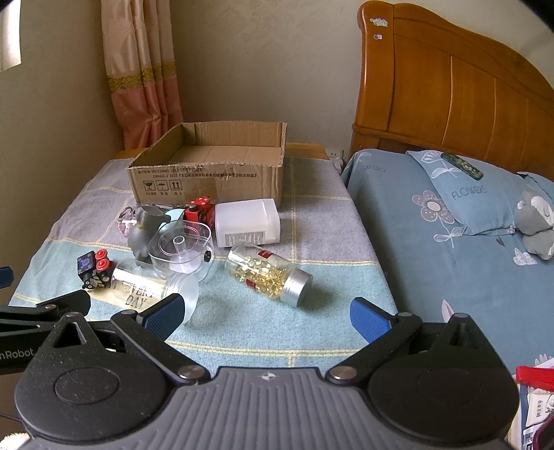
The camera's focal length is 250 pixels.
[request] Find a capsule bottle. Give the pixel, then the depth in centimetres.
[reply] (268, 275), 26.9 centimeters
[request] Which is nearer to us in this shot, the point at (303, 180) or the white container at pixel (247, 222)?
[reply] white container at pixel (247, 222)
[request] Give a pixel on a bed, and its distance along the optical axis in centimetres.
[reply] (450, 263), 46.7 centimeters
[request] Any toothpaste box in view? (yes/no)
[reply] No.
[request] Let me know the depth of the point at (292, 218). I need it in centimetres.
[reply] 39.7
